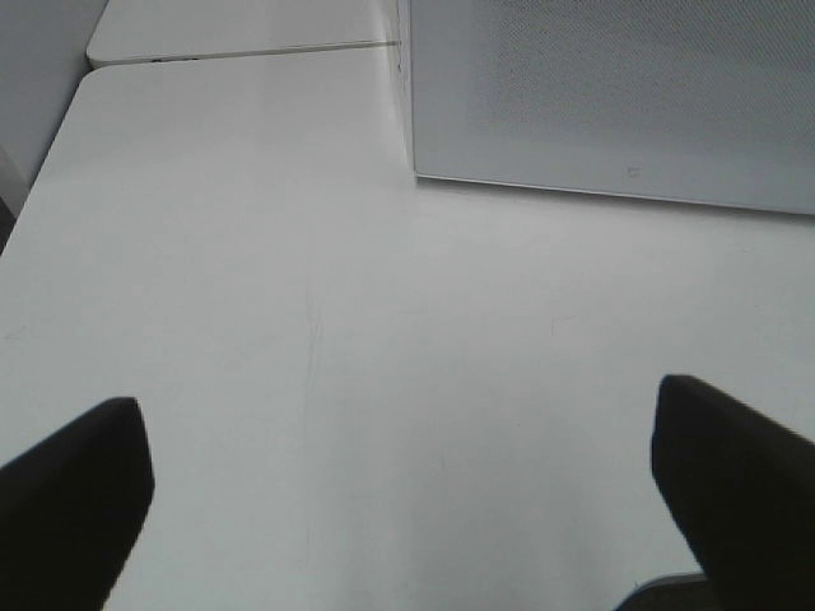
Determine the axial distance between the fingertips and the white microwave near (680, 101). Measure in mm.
352 mm
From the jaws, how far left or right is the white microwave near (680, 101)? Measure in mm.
Right 197 mm
